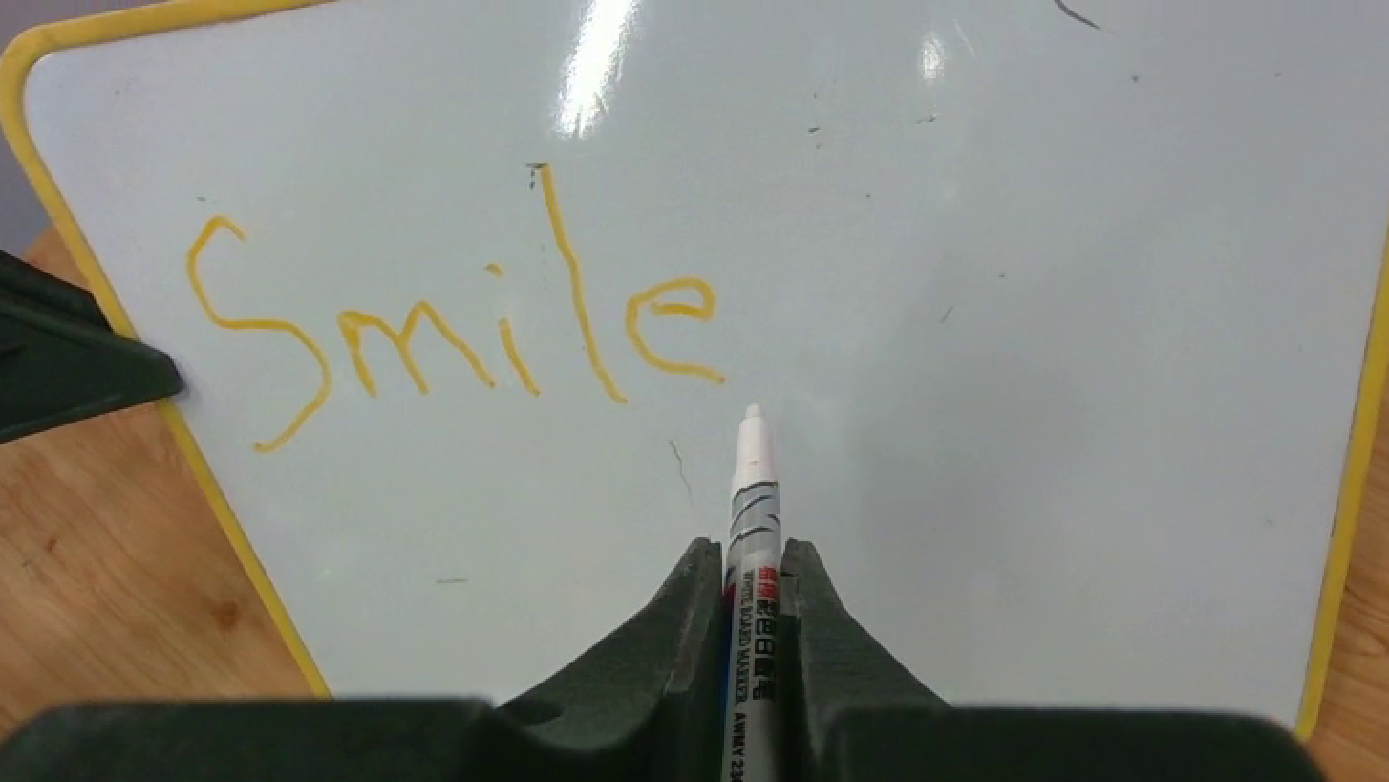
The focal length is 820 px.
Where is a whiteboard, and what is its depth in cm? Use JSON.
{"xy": [981, 228], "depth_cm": 20.1}
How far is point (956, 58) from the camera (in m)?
0.184
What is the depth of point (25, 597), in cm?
42.8
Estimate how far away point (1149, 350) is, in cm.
21.2
